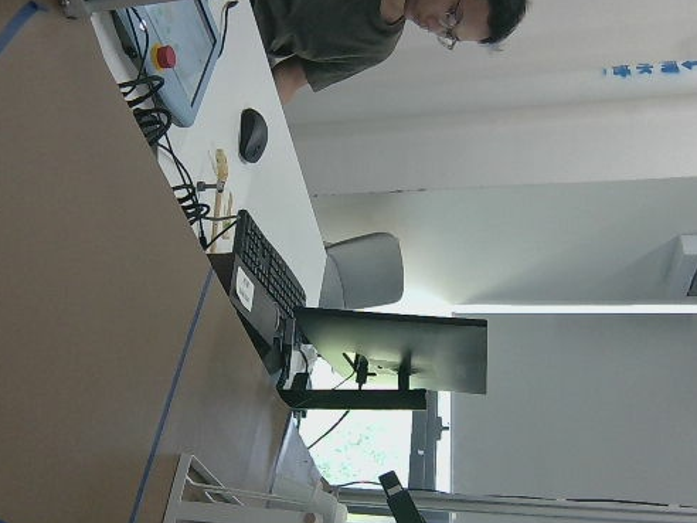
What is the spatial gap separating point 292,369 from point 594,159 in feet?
4.681

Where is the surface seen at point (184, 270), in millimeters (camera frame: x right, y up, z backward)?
(-194, -10, -772)

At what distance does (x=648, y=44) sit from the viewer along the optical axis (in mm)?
2671

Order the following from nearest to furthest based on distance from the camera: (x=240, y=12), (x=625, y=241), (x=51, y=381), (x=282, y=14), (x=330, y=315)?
(x=51, y=381) < (x=330, y=315) < (x=240, y=12) < (x=282, y=14) < (x=625, y=241)

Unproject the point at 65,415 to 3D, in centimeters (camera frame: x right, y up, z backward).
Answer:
(-23.9, -13.1, -54.0)

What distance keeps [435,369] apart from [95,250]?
809 millimetres

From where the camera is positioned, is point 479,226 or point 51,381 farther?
point 479,226

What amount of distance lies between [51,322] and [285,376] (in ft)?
2.762

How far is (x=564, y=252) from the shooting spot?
104.22 inches

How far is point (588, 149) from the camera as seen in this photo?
2.398 m

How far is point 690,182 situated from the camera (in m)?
2.276

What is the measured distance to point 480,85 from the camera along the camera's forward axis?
8.160 feet

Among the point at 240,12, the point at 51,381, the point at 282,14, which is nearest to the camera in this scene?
the point at 51,381

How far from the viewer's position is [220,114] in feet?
3.764

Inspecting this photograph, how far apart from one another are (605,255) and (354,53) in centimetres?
141.7

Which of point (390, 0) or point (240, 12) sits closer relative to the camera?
point (240, 12)

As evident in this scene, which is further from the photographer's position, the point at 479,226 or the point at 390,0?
the point at 479,226

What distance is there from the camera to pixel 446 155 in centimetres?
251.0

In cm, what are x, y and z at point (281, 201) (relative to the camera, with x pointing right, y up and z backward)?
(-15.1, 13.3, -147.9)

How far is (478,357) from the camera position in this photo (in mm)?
1179

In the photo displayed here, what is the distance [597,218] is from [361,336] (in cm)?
161.4

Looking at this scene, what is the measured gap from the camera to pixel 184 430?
29.89 inches

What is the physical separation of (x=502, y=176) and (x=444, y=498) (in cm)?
135.6
